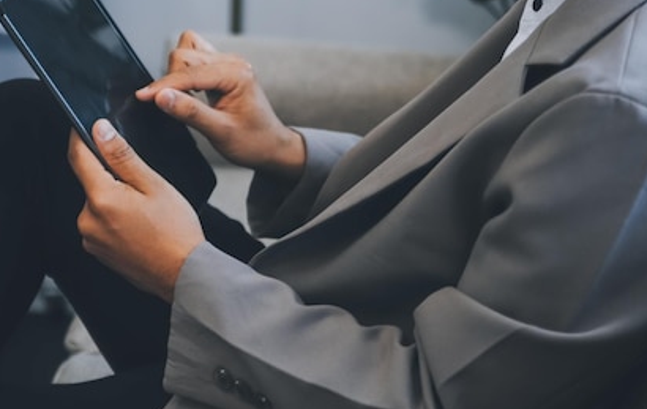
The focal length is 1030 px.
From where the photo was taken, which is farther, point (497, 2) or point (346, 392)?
point (497, 2)

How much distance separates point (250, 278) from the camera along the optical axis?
2.48 feet

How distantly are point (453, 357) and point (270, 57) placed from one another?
1.01m

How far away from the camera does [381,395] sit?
683mm

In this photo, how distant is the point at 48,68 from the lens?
0.81m

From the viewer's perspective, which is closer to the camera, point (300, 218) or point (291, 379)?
point (291, 379)

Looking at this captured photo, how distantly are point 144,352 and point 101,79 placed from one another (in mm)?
263

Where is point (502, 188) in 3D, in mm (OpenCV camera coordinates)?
(116, -10, 668)

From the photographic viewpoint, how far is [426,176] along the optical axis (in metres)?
0.76

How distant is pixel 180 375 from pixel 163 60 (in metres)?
1.38

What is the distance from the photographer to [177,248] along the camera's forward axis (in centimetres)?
77

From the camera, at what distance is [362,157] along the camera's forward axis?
1.00 m

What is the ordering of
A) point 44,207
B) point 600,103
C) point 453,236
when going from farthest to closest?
1. point 44,207
2. point 453,236
3. point 600,103

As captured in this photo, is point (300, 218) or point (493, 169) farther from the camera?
point (300, 218)

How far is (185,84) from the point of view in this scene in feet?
3.35

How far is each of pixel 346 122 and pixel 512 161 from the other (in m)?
0.93

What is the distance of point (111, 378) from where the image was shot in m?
0.92

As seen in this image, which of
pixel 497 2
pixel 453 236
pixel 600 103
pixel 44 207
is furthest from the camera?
pixel 497 2

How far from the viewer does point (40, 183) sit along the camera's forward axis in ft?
3.10

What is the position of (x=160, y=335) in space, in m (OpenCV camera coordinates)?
(-0.15, 0.12, 0.97)

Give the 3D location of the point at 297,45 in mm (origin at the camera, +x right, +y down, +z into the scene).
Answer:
(-41, -250, 1627)

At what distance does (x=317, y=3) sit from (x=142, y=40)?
37cm

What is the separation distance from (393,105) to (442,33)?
58 centimetres
